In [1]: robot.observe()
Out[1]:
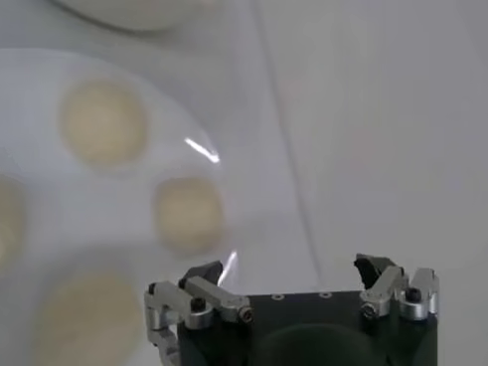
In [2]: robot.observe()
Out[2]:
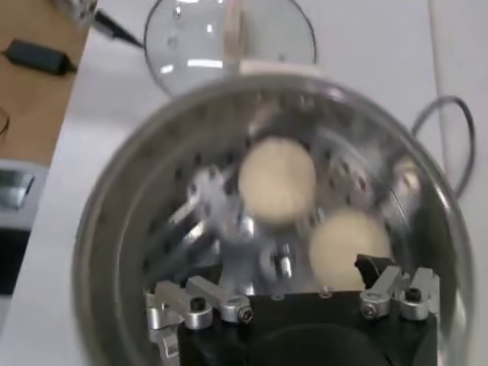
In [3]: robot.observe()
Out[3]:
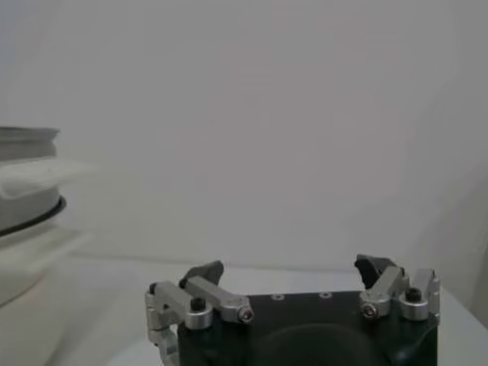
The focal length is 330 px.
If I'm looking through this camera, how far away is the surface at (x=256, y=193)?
21.5 in
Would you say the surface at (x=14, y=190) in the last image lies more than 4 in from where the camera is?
yes
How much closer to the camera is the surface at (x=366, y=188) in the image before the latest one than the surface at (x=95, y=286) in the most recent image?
6.6 in
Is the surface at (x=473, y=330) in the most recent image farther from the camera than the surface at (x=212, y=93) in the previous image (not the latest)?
yes
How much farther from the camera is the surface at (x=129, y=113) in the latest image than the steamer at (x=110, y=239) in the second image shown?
10.9 in
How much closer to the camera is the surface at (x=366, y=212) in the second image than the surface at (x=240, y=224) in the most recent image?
9.9 in
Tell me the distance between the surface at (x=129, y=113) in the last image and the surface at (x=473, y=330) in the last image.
22.8 in
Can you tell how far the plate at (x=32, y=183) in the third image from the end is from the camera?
11.6 in
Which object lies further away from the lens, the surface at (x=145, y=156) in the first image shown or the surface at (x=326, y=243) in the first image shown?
the surface at (x=326, y=243) in the first image shown
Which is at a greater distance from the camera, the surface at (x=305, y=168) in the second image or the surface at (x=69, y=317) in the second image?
the surface at (x=69, y=317) in the second image
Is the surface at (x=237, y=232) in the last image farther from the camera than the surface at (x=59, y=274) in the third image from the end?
yes
